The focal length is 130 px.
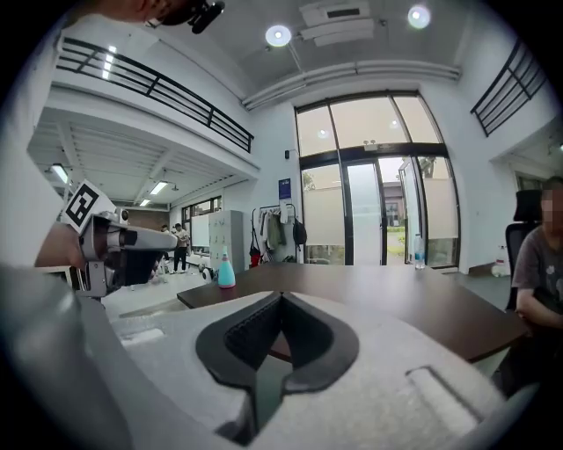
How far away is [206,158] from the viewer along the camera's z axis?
196.4 cm

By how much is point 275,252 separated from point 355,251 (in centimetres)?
168.5

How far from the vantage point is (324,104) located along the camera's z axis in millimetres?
2677

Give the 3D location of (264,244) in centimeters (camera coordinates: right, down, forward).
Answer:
(-40.4, 39.7, 270.8)

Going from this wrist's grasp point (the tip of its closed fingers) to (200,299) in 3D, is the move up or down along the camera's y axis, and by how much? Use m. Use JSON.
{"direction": "down", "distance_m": 0.248}

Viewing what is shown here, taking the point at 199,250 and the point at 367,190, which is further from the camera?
the point at 199,250

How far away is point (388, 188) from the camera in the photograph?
2.373 m

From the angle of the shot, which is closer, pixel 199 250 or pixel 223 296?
pixel 223 296

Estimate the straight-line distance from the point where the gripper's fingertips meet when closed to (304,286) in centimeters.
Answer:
55.6

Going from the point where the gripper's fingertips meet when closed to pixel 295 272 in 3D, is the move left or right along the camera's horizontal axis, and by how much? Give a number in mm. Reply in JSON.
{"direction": "right", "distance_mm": 79}

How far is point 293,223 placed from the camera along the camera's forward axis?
2.719m

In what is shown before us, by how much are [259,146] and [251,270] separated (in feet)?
10.765

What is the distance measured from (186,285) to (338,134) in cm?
514.1

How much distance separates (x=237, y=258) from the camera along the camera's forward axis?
3.115 m

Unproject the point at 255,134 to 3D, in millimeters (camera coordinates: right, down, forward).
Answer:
(-777, -2485, 3191)

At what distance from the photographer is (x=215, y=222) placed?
3144 mm

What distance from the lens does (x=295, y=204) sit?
272.1 cm

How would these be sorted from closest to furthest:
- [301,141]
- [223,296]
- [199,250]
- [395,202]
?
[223,296] → [395,202] → [301,141] → [199,250]

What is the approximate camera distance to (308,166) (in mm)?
2875

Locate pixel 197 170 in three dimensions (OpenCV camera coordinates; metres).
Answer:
(-2.110, -1.358, 2.782)

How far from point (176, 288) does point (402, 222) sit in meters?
5.415

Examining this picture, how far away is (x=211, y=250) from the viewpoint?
3222mm

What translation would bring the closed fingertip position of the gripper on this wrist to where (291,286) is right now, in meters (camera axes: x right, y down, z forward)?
(0.044, 0.238, 0.499)

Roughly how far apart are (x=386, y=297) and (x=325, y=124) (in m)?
3.619

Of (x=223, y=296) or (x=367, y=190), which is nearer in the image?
(x=223, y=296)

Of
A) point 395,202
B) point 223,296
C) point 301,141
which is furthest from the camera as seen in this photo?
point 301,141

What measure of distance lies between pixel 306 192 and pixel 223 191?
240.4cm
